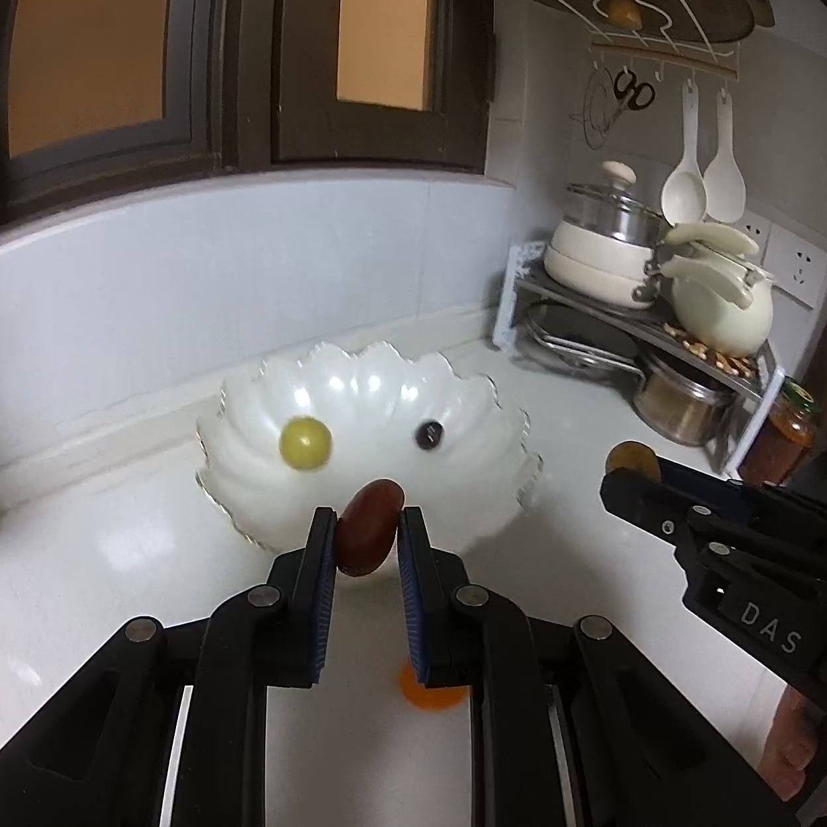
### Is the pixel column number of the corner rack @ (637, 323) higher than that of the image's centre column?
yes

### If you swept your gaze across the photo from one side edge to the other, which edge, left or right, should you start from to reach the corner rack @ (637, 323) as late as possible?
left

